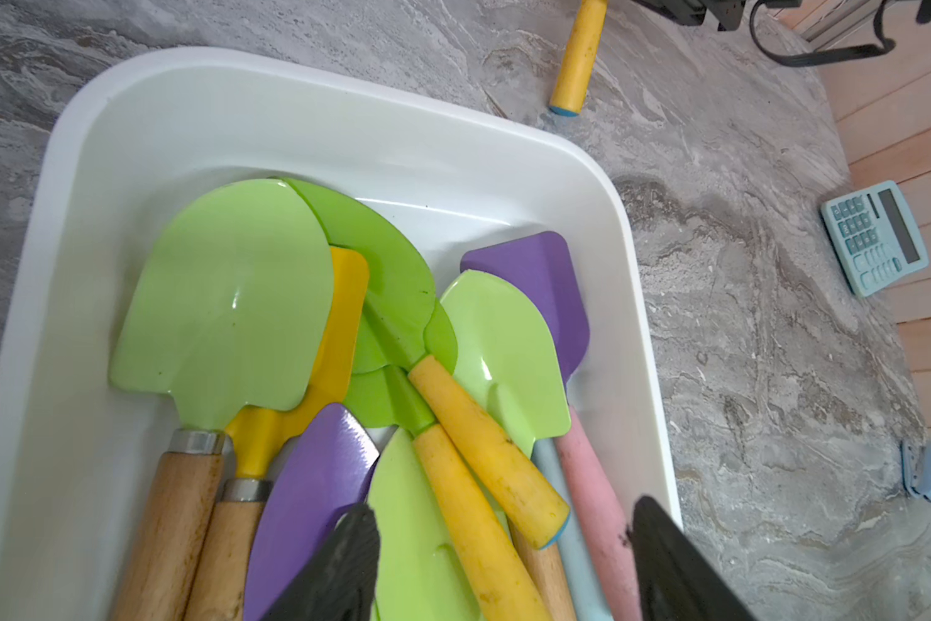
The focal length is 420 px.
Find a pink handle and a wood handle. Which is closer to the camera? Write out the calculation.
Pink handle: pixel (597, 504), depth ≈ 21.5 cm
Wood handle: pixel (157, 581), depth ≈ 14.8 cm
Comparison: 14.8 < 21.5
Answer: wood handle
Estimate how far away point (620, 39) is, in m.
0.408
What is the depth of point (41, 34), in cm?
18.9
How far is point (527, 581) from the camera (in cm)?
18.7
